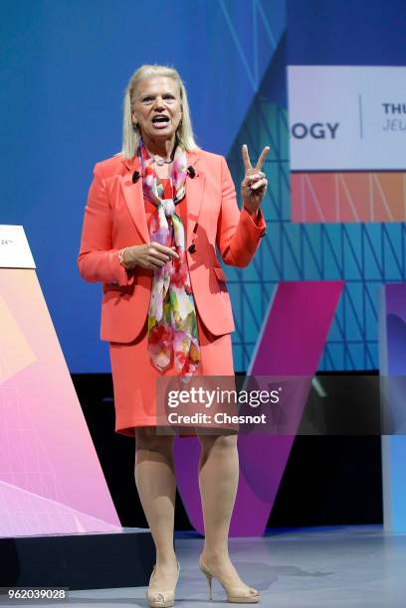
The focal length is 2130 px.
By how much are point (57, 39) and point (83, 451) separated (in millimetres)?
3417

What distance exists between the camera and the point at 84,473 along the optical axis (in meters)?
6.77

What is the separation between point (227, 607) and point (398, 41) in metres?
5.69

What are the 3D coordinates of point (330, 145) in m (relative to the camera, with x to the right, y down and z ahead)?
(0.62, -0.77, 10.35)

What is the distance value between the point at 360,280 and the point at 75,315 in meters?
1.64

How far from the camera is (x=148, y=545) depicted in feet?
20.8

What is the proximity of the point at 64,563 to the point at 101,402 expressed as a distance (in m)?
4.08

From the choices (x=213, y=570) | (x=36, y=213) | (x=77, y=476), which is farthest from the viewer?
(x=36, y=213)

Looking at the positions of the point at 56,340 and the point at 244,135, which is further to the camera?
the point at 244,135

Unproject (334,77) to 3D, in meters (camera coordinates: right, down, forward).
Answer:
(0.64, -1.10, 10.39)

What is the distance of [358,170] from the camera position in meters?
10.4

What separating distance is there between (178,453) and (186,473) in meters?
0.10

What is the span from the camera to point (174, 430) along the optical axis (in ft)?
18.3

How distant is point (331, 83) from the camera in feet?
34.0

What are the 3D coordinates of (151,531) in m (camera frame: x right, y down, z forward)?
(-0.14, 0.60, 5.64)

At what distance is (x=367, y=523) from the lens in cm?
1091

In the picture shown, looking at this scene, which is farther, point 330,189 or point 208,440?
point 330,189

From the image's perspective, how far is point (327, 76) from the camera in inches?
408

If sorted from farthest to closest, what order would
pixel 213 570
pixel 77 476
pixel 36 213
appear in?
pixel 36 213 → pixel 77 476 → pixel 213 570

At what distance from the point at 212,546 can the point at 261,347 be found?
4.64 metres

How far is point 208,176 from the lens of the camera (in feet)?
19.1

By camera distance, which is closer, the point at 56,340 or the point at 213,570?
the point at 213,570

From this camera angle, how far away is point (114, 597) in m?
5.83
